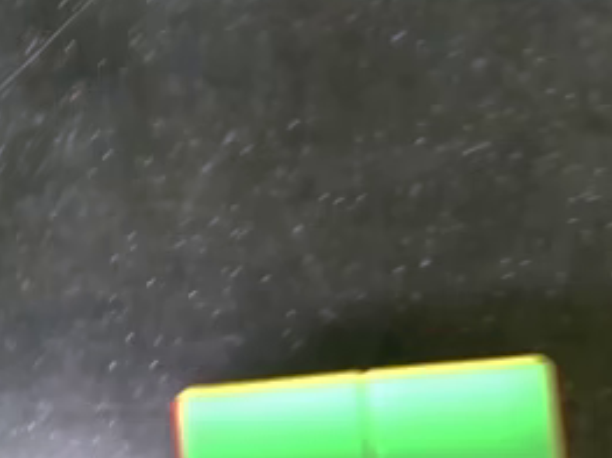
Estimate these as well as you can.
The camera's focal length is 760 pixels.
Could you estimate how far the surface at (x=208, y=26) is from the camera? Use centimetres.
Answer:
The surface at (x=208, y=26) has a depth from the camera of 16.5 cm.
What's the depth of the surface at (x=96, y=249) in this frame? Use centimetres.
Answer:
The distance between the lens and the surface at (x=96, y=249) is 15.5 cm.
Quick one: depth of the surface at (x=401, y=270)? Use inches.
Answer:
Seen from the camera, the surface at (x=401, y=270) lies at a depth of 5.9 in.
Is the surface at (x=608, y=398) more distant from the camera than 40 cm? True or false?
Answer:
False.
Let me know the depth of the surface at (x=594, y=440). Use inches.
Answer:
The surface at (x=594, y=440) is at a depth of 5.5 in.
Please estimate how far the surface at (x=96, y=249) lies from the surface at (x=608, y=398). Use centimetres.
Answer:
The vector from the surface at (x=96, y=249) to the surface at (x=608, y=398) has a length of 10.4 cm.
